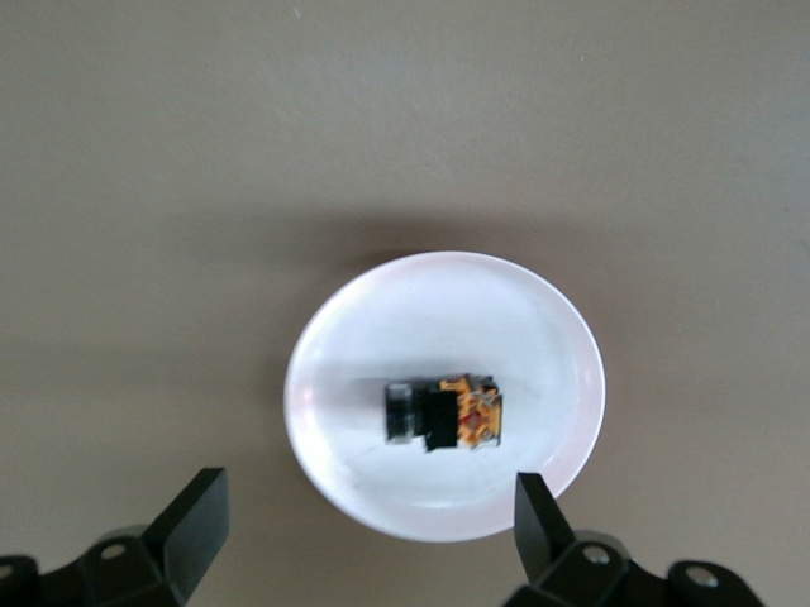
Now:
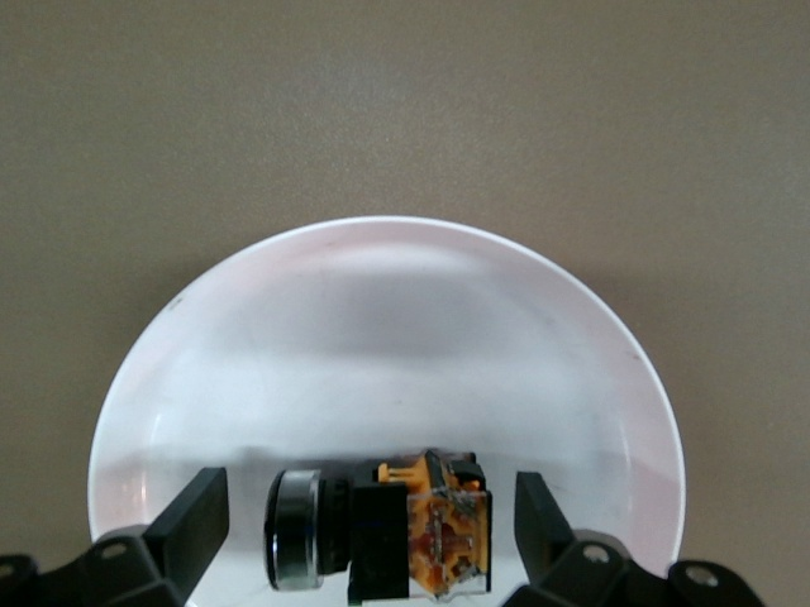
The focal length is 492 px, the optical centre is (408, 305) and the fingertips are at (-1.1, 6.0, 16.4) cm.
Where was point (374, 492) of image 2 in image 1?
[439, 395]
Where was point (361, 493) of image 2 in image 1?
[432, 396]
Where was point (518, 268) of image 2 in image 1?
[518, 277]
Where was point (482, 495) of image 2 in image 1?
[496, 396]
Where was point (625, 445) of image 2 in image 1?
[576, 372]
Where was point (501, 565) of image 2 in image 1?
[506, 436]
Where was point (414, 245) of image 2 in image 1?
[460, 264]
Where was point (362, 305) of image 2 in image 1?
[429, 295]
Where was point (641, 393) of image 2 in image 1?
[584, 345]
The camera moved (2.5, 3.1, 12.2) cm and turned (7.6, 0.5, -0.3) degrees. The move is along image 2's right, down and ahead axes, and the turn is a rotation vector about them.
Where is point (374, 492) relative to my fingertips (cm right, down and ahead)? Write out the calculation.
In image 1: (439, 395)
Lens distortion: small
Corrected for the turn = (439, 395) rotated by (-7.6, -0.5, 0.3) degrees = (435, 465)
Parallax in x = 435 − 374 = 61 px
Pixels from centre = 435 − 408 = 27 px
Depth = (focal length × move right − pixels from centre × move ahead) / parallax = (492 × 2.5 − 27 × 12.2) / 61 = (1230 − 329.4) / 61 = 900.6 / 61 = 14.8 cm
Right of the camera = (x − centre x) × depth / focal length = (374 − 408) × 14.8 / 492 = -1.0 cm
Down from the camera = (y − centre y) × depth / focal length = (492 − 305) × 14.8 / 492 = 5.6 cm
Offset = (right, down, depth) − fingertips = (-1.0, 5.6, 14.8) − (-1.1, 6.0, 16.4) = (0.1, -0.4, -1.6) cm
Between the fingers? yes
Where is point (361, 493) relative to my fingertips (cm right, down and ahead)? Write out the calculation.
In image 1: (432, 396)
Lens distortion: small
Corrected for the turn = (432, 396) rotated by (-7.6, -0.5, 0.3) degrees = (428, 466)
Parallax in x = 428 − 361 = 67 px
Pixels from centre = 428 − 408 = 20 px
Depth = (focal length × move right − pixels from centre × move ahead) / parallax = (492 × 2.5 − 20 × 12.2) / 67 = (1230 − 244) / 67 = 986 / 67 = 14.7 cm
Right of the camera = (x − centre x) × depth / focal length = (361 − 408) × 14.7 / 492 = -1.4 cm
Down from the camera = (y − centre y) × depth / focal length = (493 − 305) × 14.7 / 492 = 5.6 cm
Offset = (right, down, depth) − fingertips = (-1.4, 5.6, 14.7) − (-1.1, 6.0, 16.4) = (-0.3, -0.4, -1.7) cm
Between the fingers? yes
